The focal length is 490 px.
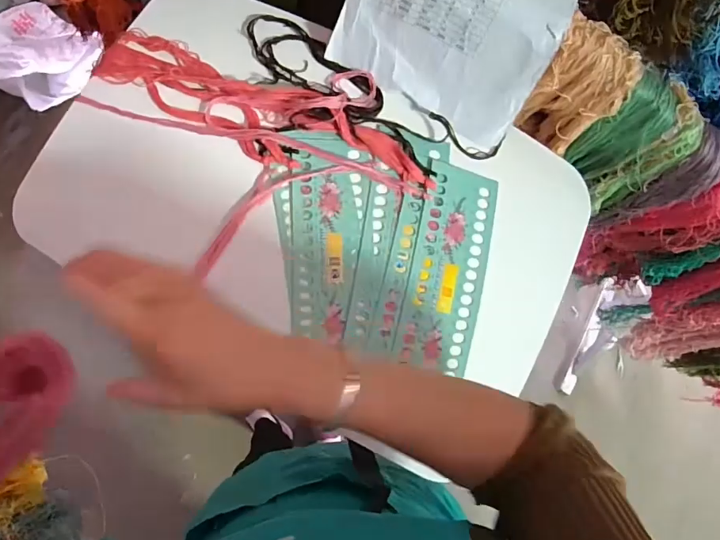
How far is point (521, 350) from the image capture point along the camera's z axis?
19.33 inches

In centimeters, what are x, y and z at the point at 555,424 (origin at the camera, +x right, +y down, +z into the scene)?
(14.3, 10.6, 31.6)

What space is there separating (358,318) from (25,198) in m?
0.380

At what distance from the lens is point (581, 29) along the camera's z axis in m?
0.411

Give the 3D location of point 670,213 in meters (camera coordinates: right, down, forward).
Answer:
(0.400, -0.072, 0.526)

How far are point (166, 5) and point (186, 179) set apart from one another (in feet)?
0.826

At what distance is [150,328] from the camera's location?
278mm

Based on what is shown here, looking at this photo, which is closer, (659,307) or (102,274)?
(102,274)

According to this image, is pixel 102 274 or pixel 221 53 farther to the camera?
pixel 221 53

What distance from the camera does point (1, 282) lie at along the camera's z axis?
125.9 centimetres

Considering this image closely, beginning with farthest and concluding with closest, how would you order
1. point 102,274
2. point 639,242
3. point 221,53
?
1. point 639,242
2. point 221,53
3. point 102,274

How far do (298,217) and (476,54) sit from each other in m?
0.250

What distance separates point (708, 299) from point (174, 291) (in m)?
0.720

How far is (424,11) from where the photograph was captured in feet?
1.442

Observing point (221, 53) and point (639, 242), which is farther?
point (639, 242)

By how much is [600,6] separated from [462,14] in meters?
0.216

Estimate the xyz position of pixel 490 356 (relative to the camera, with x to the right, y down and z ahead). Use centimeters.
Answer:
(13.7, 8.7, 48.9)

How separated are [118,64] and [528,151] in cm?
48.3

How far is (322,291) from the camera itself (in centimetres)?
47.0

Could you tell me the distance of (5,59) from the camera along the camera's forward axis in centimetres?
122.4

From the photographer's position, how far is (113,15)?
71.9cm

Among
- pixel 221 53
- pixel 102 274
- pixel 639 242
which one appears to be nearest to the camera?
pixel 102 274

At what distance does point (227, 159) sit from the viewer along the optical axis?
47.1cm
